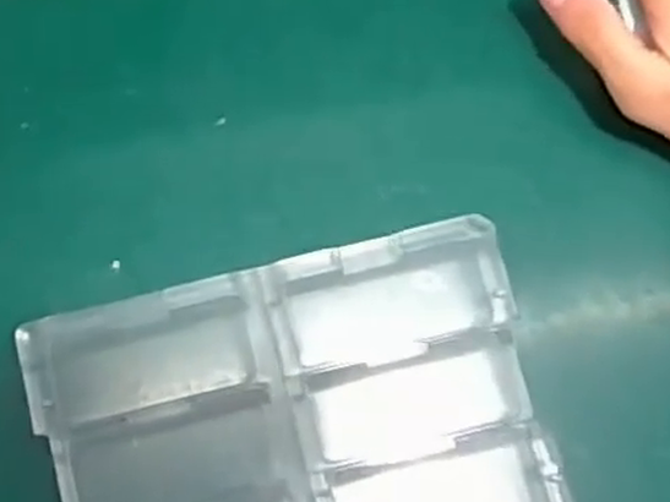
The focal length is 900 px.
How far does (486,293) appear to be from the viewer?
381mm

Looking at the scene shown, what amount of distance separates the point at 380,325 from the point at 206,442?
8.6cm

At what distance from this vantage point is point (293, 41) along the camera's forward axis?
1.355 ft

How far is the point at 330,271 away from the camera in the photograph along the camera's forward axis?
372mm

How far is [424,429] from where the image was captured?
37.2cm

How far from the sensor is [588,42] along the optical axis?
38.2 cm

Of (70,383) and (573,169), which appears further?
(573,169)

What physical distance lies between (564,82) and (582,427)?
6.00 inches

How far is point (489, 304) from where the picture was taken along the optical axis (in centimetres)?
38.0

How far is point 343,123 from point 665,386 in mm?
178

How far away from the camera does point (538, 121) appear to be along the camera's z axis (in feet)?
1.340

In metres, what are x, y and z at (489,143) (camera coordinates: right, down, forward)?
(0.068, -0.047, 0.406)

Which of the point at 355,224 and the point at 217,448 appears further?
the point at 355,224

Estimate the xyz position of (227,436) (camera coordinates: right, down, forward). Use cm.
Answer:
(-4.4, 7.5, 36.3)

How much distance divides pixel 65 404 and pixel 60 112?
0.434 feet

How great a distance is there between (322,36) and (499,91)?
0.083 meters

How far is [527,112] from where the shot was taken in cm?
40.9

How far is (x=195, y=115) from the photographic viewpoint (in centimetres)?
40.4

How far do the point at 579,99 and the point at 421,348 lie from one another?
13.5cm

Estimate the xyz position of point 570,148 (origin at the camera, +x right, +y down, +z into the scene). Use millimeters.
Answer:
(102, -45, 405)

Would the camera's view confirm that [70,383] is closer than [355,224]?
Yes
